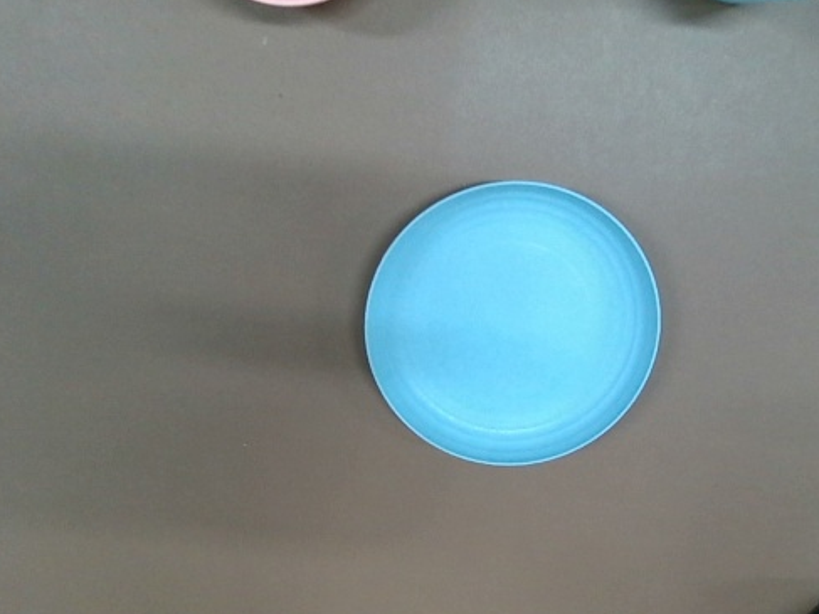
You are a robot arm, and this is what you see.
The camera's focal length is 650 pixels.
Q1. Point to a blue plate, then give the depth in mm.
A1. column 512, row 320, 454mm

